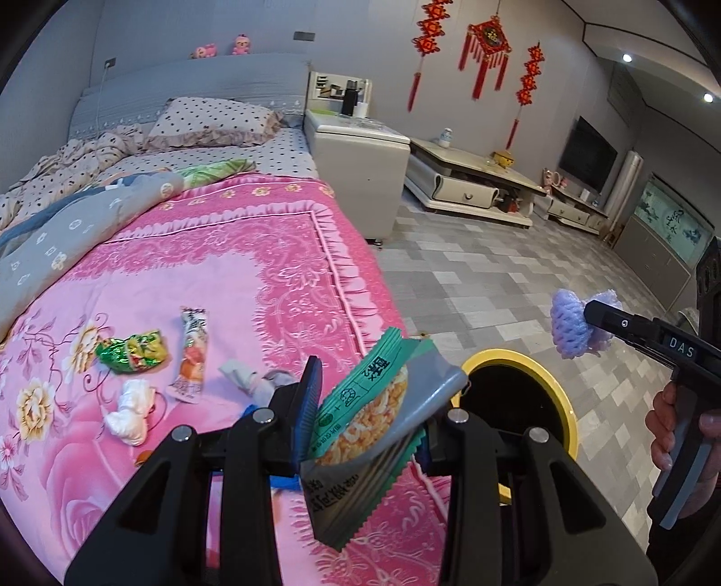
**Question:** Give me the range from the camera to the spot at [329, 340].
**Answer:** 340 millimetres

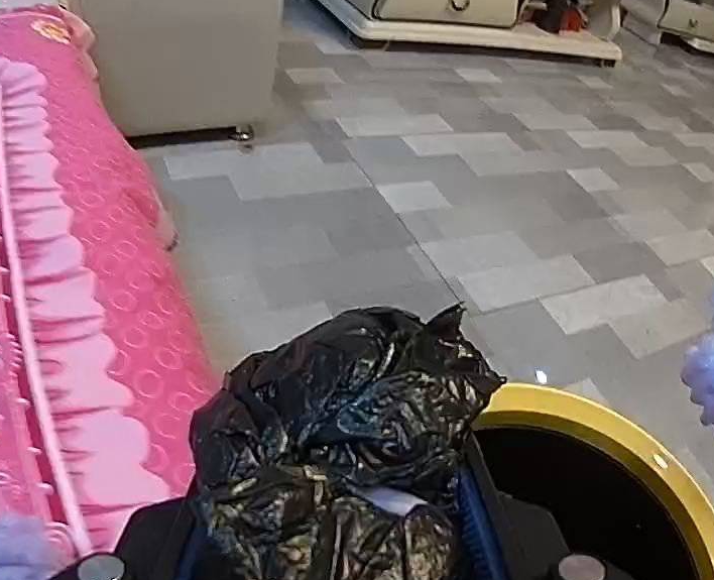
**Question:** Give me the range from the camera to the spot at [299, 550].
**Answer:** 84 millimetres

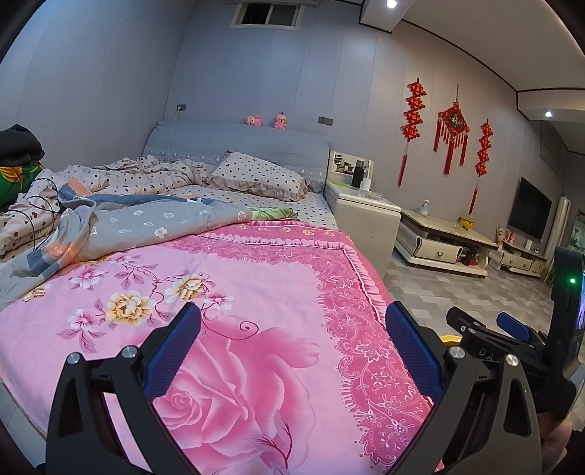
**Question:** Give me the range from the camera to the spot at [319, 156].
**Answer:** 2118 millimetres

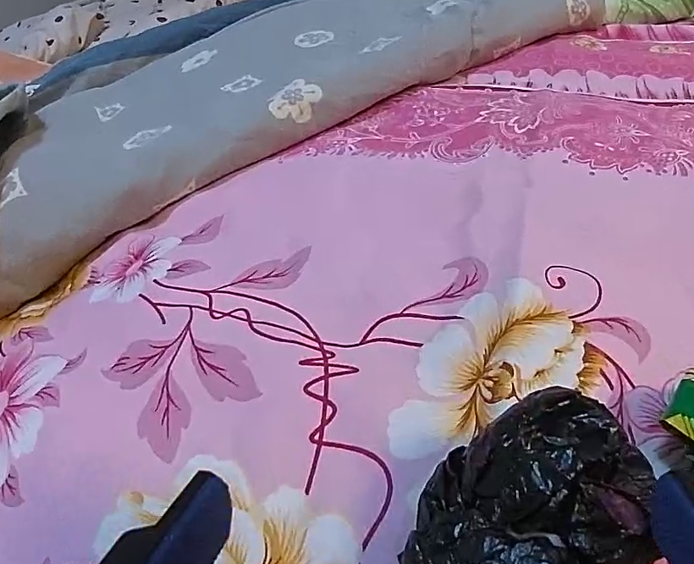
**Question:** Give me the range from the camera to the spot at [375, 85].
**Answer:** 414 millimetres

